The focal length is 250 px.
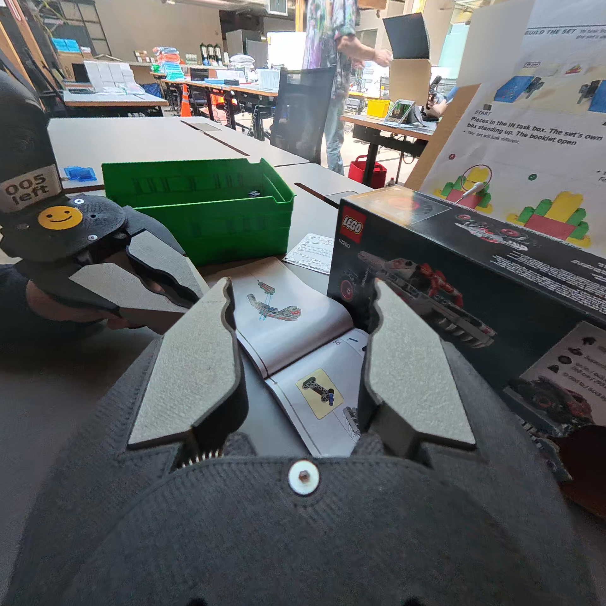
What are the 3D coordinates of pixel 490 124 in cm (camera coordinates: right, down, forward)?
(20.8, -19.8, 28.3)

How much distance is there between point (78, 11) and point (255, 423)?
7609 millimetres

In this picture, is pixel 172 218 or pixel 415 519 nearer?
pixel 415 519

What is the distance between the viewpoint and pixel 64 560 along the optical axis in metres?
0.04

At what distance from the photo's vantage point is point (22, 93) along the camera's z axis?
0.439 feet

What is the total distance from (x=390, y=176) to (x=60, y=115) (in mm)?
3847

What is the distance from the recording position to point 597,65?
0.762 feet

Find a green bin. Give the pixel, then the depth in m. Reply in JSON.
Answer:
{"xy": [203, 210], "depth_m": 0.330}

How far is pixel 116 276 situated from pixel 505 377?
0.29 m

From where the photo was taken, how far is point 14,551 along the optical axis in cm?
16.1

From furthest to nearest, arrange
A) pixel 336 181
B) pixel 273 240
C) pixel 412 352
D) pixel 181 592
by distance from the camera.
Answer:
1. pixel 336 181
2. pixel 273 240
3. pixel 412 352
4. pixel 181 592

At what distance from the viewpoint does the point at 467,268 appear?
18.3cm

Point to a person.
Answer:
(341, 79)

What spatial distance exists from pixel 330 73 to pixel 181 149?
86.8cm

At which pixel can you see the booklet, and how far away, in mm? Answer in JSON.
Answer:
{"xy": [295, 328], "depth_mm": 284}

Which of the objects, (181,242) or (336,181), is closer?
(181,242)

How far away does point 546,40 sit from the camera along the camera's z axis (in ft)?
0.84

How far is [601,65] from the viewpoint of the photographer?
0.759ft

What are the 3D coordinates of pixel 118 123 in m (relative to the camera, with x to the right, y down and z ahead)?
(-0.903, -0.877, 1.242)

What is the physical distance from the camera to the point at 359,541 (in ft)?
0.14

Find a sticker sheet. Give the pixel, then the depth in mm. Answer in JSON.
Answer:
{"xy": [311, 252], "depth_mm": 441}
